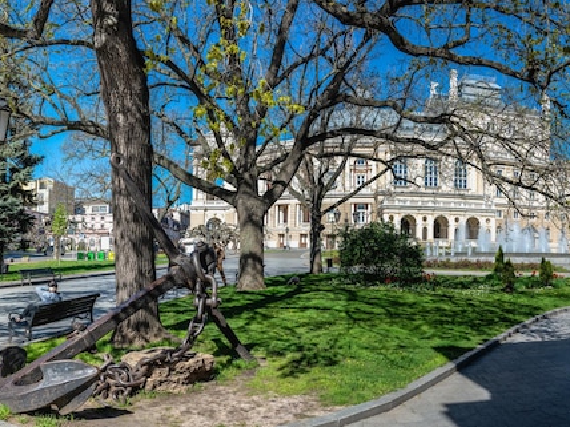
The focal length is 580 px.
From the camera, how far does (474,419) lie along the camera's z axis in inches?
234

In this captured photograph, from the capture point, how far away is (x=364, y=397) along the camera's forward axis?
251 inches

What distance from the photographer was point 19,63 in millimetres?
13802

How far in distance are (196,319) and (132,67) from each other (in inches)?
165

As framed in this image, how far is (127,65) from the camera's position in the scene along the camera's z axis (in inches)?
331

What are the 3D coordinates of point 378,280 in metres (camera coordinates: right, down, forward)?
(3.19, 2.26, 19.64)

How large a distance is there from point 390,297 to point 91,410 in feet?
35.1

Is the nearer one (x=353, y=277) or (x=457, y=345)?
(x=457, y=345)

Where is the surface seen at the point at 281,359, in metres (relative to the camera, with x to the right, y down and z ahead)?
(-0.05, 2.04, 8.06)

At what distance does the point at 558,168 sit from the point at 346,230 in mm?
8736

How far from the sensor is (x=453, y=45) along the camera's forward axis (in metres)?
9.31

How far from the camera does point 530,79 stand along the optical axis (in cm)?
843

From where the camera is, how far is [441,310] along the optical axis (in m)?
13.5

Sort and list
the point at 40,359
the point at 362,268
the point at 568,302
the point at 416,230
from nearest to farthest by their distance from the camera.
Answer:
the point at 40,359
the point at 568,302
the point at 362,268
the point at 416,230

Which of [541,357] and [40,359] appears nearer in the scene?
[40,359]

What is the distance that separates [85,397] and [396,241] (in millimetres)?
15067

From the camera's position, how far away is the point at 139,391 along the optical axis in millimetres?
6415

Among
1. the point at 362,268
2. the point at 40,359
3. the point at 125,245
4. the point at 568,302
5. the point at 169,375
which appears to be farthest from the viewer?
the point at 362,268

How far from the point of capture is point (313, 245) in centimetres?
2620

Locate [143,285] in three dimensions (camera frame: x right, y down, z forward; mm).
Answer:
(-2049, 1040, 8333)

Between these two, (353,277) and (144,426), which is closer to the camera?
(144,426)

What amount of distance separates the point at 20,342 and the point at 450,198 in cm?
7166

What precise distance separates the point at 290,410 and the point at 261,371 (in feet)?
4.70
